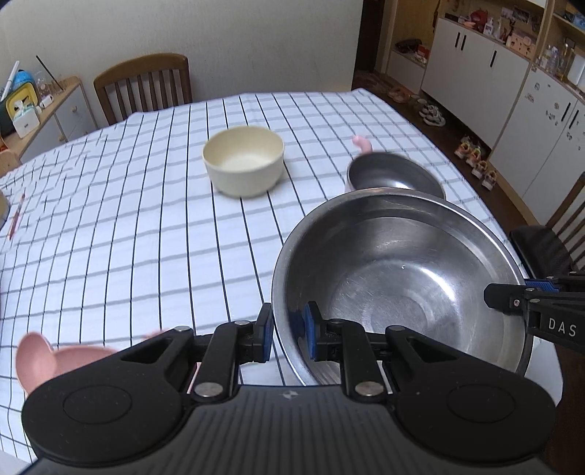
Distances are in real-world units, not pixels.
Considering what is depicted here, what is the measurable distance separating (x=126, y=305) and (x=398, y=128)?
0.57 m

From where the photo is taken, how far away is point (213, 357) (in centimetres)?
7.3

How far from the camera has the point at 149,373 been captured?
0.06 meters

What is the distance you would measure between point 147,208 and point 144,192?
0.127 ft

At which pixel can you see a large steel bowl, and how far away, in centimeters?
(402,285), 20.2 centimeters

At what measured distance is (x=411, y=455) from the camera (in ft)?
0.12

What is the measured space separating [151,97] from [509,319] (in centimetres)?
131.0

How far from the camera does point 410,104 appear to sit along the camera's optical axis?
216.5 cm

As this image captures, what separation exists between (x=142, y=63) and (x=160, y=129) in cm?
67.3

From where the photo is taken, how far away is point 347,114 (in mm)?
524

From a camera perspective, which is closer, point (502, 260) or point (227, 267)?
point (502, 260)

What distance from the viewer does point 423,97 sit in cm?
213.2

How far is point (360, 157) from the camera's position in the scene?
320 millimetres

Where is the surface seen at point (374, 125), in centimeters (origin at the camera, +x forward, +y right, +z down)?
(50.6, 17.3, -24.3)

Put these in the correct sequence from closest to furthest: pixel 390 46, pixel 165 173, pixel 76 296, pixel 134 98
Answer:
pixel 76 296 → pixel 165 173 → pixel 134 98 → pixel 390 46

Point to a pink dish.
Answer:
(55, 362)

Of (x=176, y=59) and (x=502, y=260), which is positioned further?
(x=176, y=59)

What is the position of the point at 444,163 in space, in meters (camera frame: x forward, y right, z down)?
(0.446, 0.294, -0.154)

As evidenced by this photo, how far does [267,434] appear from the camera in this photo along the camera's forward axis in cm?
4.6
